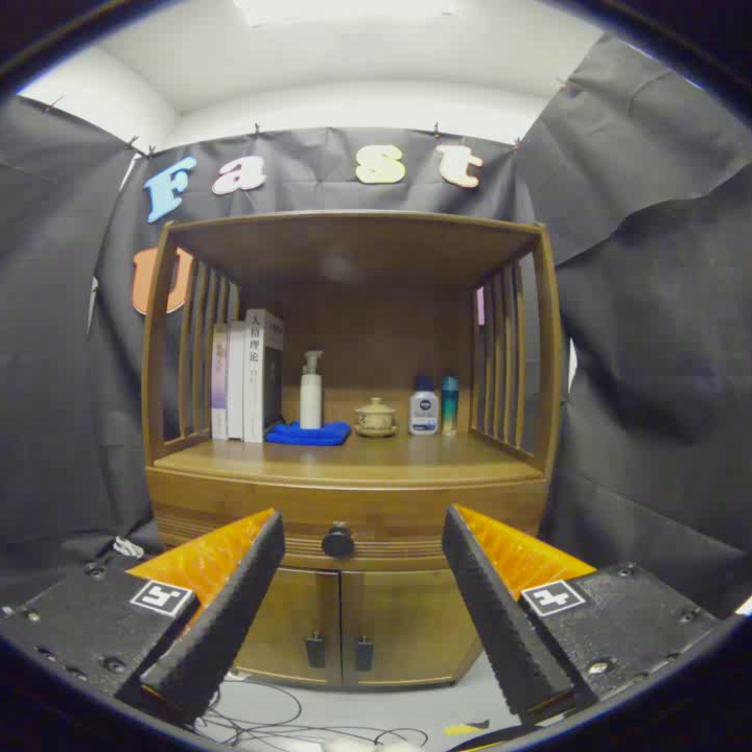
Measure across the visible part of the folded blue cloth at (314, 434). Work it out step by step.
Physical size ≈ 14.9 cm
Opposite edges: (265, 434), (348, 434)
Size in pixels = 348 - 265 = 83 px
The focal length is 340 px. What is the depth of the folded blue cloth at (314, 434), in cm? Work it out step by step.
Distance = focal length * physical size / size in pixels = 340 * 14.9 / 83 = 61.0 cm
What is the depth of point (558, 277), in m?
0.960
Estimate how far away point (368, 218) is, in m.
0.389
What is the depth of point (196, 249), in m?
0.453
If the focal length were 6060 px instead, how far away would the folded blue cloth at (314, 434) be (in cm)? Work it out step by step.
Distance = focal length * physical size / size in pixels = 6060 * 14.9 / 83 = 1087.9 cm
